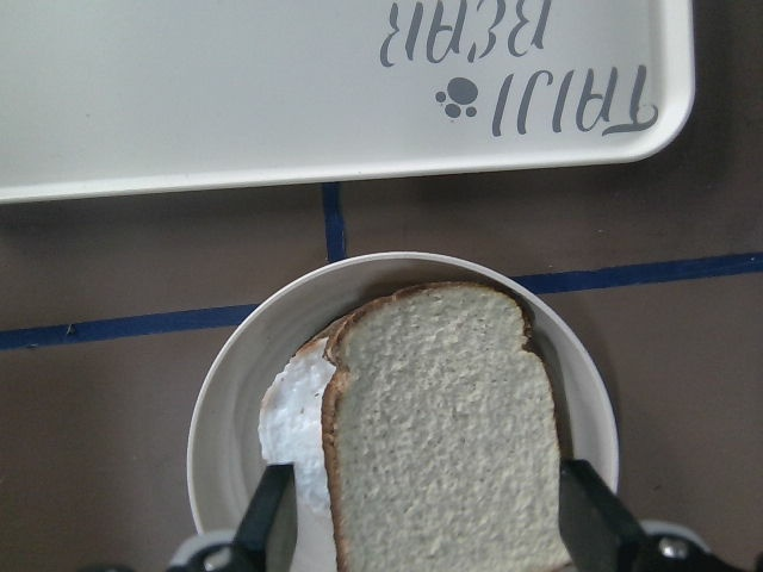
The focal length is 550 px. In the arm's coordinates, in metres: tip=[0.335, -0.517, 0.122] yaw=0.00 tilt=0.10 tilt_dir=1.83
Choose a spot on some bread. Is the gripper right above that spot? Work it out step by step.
Bread: pixel (441, 430)
Spot straight below the gripper: (418, 426)
Error right in the image ≈ 0.010 m
Error up in the image ≈ -0.003 m
Image right, in the arm's axes = (cos(yaw), sin(yaw)) = (cos(0.00), sin(0.00)) = (1.000, 0.000)
Image up, in the arm's axes = (-sin(yaw), cos(yaw)) = (0.000, 1.000)
Move = error right × image right + error up × image up = 0.010 × (1.000, 0.000) + (-0.003) × (0.000, 1.000) = (0.010, -0.003) m
New position = tip + move = (0.335, -0.517) + (0.010, -0.003) = (0.345, -0.520) m
Length of the move = √(0.010² + (-0.003)²) = 0.010 m
Lined up (within 0.02 m)? 0.010 < 0.02, so yes
